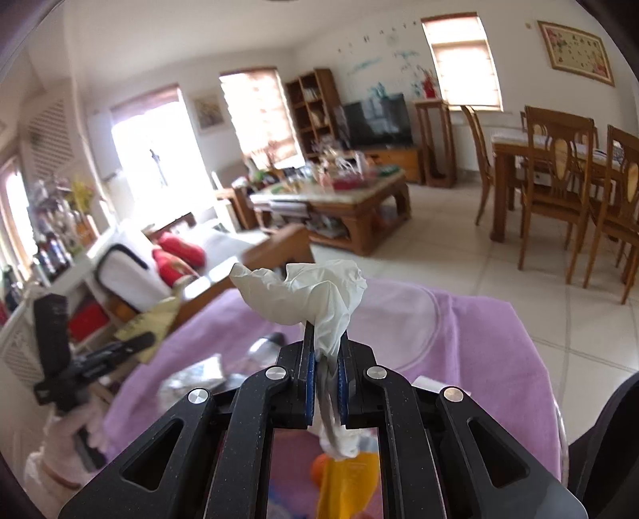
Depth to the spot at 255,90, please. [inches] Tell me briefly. From where the picture was taken, the spot at 255,90 is about 130.9 in away.
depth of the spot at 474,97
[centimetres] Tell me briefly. The camera is separated from the spot at 474,97 by 220.1 cm.
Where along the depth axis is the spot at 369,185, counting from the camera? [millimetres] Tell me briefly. Seen from the camera, the spot at 369,185 lies at a depth of 1849 mm.
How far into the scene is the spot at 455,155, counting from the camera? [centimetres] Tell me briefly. Along the camera's viewing axis, the spot at 455,155 is 273.9 cm out.
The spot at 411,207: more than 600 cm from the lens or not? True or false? False.
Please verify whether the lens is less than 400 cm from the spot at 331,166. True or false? True.
